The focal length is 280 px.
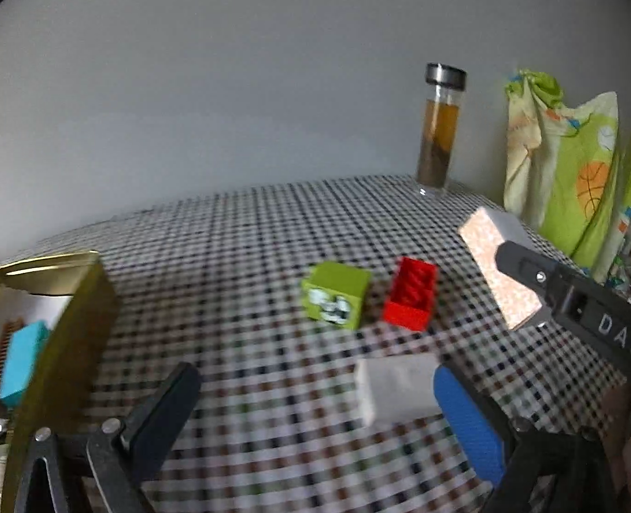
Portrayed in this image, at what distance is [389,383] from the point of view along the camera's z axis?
0.134 meters

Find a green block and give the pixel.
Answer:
(336, 294)

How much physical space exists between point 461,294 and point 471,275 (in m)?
0.039

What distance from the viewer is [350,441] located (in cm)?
12.6

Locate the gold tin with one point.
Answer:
[70, 320]

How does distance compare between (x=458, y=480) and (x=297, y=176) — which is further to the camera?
(x=297, y=176)

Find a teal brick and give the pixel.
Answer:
(22, 364)

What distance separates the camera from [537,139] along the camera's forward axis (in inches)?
16.71

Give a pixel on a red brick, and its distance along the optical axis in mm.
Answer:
[410,299], 198 mm

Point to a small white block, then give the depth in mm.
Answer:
(393,394), 130 mm

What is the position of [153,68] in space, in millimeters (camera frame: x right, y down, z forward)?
(-220, -267, 277)

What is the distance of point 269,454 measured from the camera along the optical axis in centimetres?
11.8

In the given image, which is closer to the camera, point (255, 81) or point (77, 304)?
point (77, 304)

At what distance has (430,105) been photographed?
36.1 cm

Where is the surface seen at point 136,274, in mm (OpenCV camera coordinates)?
(-177, 14, 238)

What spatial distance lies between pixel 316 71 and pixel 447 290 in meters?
0.350

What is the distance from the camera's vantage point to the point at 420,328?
185mm

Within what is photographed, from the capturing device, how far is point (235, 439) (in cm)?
12.3

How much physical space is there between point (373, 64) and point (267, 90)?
0.569 ft

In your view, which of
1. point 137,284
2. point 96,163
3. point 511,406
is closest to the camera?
point 511,406

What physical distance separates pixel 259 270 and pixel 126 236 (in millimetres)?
206

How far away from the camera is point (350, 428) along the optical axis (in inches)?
5.21
